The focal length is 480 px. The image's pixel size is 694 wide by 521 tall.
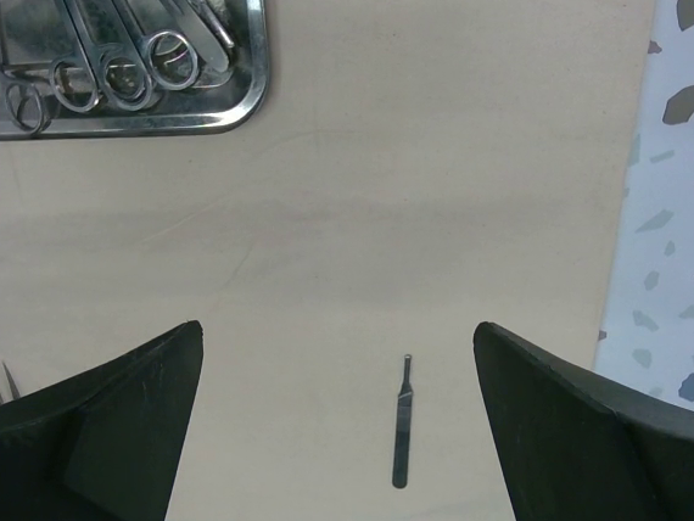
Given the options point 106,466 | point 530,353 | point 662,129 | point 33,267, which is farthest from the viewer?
point 33,267

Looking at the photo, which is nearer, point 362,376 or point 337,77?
point 337,77

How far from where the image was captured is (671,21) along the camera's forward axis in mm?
213

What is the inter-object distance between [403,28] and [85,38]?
163 mm

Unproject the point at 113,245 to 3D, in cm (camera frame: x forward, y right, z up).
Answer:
(30.1, -14.8, 1.0)

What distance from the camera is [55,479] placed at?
2.83 inches

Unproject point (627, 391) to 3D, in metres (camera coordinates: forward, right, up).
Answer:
(0.090, 0.054, -0.025)

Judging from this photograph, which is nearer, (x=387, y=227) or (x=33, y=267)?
(x=387, y=227)

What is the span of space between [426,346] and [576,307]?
0.09 m

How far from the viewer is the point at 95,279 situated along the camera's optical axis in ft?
1.03

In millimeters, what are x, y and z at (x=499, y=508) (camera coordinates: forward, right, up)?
(355, 116, -188)

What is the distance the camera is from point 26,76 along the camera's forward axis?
0.857 ft

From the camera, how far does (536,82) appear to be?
0.23 meters

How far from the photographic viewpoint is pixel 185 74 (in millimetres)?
248

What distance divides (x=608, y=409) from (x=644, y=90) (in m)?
0.20

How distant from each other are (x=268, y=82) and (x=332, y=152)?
0.158 ft

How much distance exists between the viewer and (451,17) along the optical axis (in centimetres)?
22.3

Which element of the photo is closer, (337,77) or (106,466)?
(106,466)

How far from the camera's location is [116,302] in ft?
1.05

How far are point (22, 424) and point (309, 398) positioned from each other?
0.28m

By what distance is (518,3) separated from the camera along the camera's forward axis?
0.22 metres

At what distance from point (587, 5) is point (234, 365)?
0.29 metres

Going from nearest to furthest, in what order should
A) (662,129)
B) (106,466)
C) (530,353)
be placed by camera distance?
(106,466)
(530,353)
(662,129)
